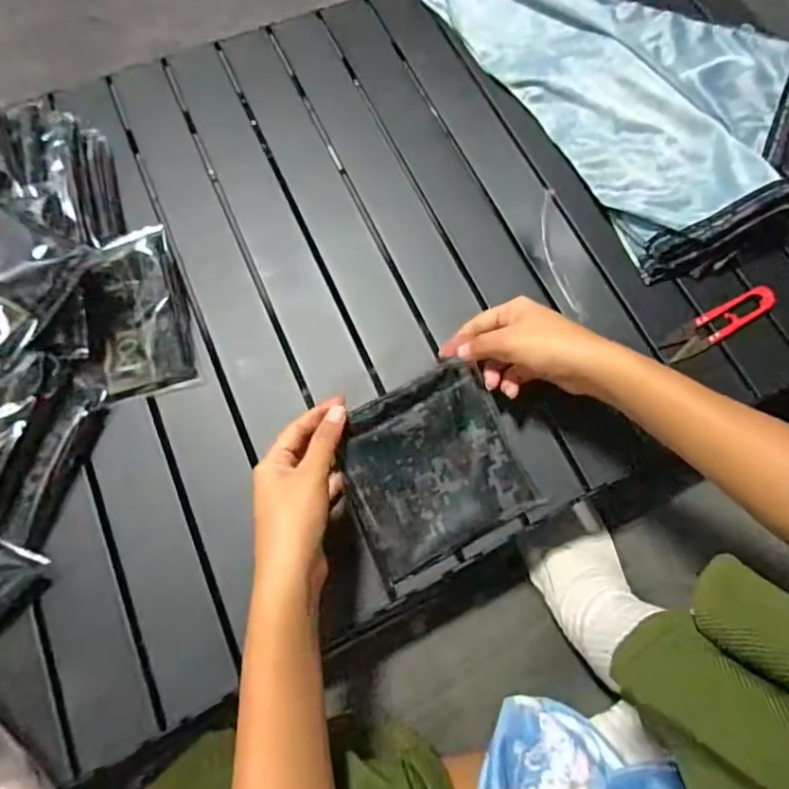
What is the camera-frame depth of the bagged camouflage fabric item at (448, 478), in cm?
44.5
